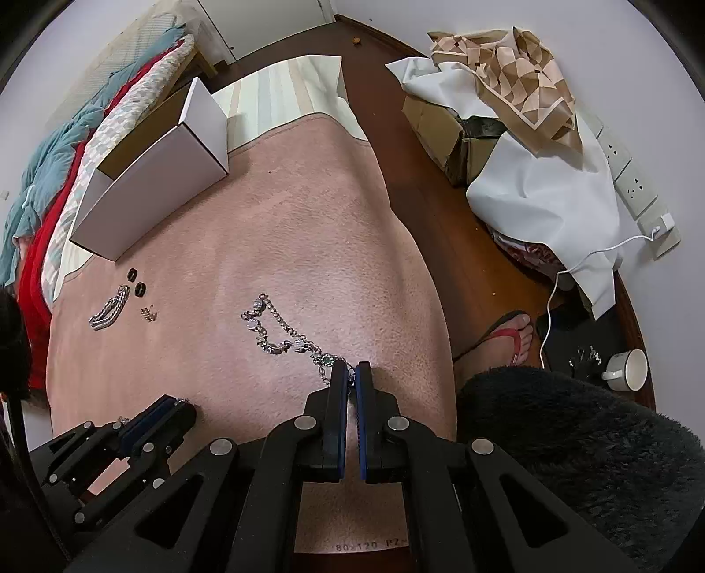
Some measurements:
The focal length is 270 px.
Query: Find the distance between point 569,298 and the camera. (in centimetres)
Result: 47.5 centimetres
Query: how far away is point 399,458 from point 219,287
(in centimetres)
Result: 15.5 centimetres
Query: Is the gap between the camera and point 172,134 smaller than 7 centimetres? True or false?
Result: false
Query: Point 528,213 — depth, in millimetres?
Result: 416 millimetres
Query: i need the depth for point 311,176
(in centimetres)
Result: 18.0 centimetres
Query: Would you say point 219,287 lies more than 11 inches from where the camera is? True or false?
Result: false
